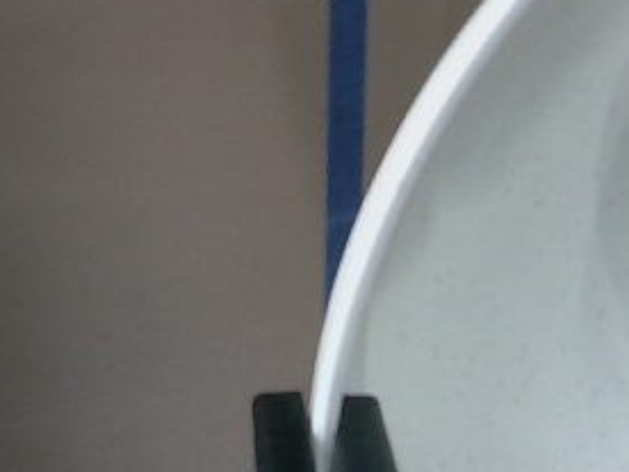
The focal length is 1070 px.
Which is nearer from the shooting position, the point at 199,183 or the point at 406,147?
the point at 406,147

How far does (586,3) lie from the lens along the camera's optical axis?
0.496ft

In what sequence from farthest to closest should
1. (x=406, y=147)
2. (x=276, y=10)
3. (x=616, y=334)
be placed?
1. (x=276, y=10)
2. (x=616, y=334)
3. (x=406, y=147)

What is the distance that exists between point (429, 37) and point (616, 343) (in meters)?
0.106

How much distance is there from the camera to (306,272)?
0.271 metres

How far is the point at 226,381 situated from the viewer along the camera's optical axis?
0.897 feet

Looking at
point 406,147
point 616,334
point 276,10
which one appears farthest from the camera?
point 276,10

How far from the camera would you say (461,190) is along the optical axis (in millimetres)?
155

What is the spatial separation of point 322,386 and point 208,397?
0.131 m

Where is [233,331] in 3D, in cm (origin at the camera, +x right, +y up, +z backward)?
(-2.1, -2.4, -27.0)

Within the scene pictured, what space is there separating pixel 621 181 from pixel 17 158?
0.438ft

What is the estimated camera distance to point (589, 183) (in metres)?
0.167

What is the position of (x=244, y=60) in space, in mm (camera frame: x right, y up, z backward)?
(-16, 41, -248)

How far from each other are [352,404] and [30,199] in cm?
11.7

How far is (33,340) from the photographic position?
0.252m

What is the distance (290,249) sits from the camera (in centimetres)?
26.8

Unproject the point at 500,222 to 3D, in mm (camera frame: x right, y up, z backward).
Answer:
(28, 2, -161)

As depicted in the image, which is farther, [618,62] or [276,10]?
[276,10]

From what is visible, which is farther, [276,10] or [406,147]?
[276,10]

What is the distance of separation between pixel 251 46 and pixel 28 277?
7.5 centimetres

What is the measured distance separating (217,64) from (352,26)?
0.034 metres

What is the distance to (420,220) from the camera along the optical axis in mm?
152

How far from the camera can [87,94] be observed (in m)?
0.238
